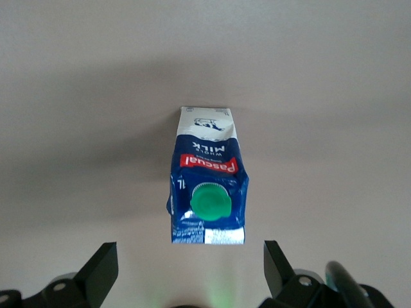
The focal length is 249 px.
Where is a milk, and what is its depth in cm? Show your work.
Position in the image: (207, 186)
Endpoints: (171, 173), (247, 178)
Size in pixels = sqrt((247 - 171)**2 + (178 - 173)**2) = 76 px
Actual size ~ 6.9 cm
Depth = focal length * actual size / size in pixels = 249 * 6.9 / 76 = 22.6 cm
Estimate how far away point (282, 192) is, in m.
0.462
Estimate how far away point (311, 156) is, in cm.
43.2
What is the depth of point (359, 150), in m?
0.433
